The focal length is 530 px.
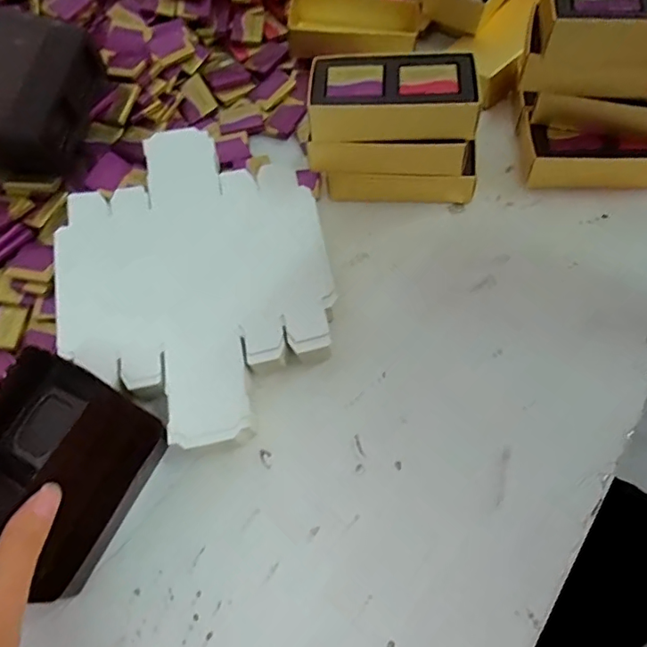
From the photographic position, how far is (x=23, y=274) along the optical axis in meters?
0.40

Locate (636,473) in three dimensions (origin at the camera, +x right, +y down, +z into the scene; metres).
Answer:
(0.608, 0.291, 1.023)

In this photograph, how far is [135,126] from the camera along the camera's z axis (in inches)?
18.03

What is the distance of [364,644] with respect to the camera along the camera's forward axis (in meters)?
0.29

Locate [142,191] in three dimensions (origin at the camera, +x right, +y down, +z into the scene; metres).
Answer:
(-0.142, -0.104, 0.414)

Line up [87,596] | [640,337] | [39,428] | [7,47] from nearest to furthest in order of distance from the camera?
[39,428] → [87,596] → [640,337] → [7,47]

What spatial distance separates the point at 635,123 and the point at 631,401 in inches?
7.70

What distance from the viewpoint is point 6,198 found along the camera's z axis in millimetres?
425

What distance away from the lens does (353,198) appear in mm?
420

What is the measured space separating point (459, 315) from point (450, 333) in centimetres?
1.7

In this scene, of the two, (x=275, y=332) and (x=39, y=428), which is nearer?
(x=39, y=428)

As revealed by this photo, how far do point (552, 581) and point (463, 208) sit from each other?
0.868ft

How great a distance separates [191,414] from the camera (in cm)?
33.7

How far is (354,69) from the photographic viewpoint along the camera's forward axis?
37.2 cm

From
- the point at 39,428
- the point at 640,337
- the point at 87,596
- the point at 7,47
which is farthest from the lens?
the point at 7,47

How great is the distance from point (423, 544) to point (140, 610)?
171mm

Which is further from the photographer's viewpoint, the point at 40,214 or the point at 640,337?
the point at 40,214

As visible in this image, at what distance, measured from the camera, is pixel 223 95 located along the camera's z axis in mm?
491

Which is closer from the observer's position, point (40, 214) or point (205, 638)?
point (205, 638)

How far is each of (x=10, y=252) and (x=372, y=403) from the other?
304 mm

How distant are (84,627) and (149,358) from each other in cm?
16.3

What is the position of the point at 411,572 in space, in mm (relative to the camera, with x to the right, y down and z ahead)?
(51, 144, 305)

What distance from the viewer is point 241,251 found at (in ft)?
1.27
